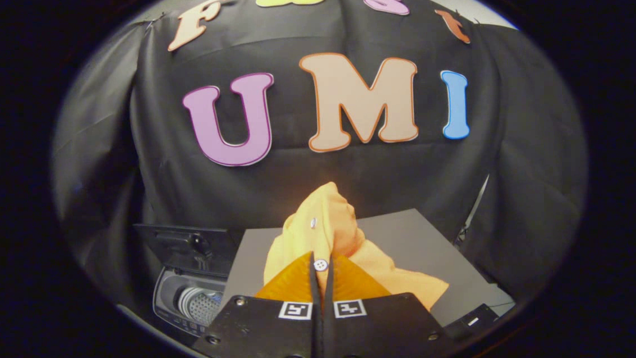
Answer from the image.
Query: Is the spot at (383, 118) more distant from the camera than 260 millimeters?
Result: Yes.
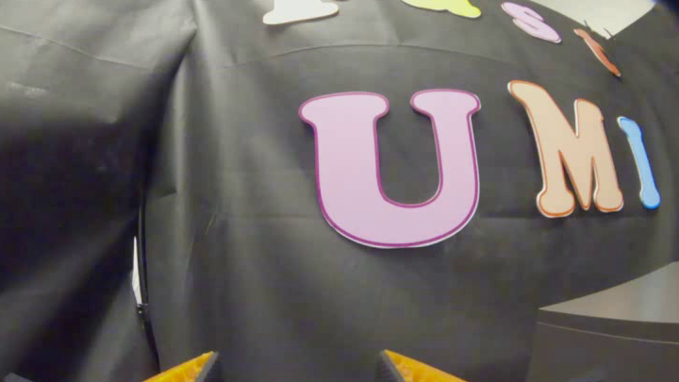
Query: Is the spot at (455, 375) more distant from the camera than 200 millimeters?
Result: Yes.
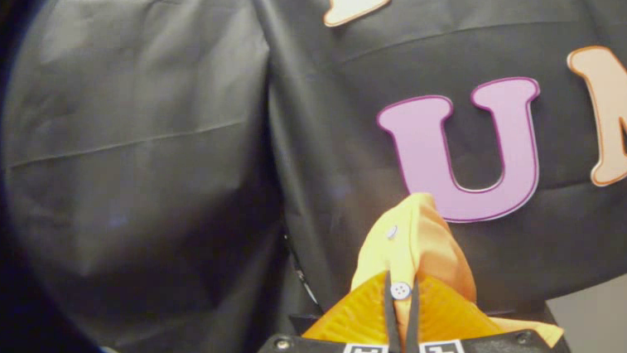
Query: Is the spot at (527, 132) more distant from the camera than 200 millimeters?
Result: Yes.
